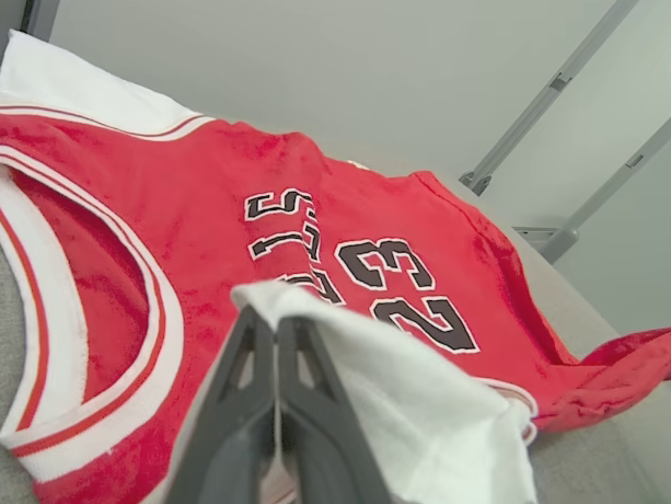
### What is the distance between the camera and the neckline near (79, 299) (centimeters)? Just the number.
21.0

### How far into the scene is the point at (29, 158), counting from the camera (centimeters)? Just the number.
24.8

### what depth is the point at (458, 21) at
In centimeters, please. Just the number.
93.7

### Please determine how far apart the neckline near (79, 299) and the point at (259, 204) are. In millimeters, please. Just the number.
138

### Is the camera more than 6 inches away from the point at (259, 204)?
Yes

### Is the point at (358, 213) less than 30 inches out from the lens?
Yes

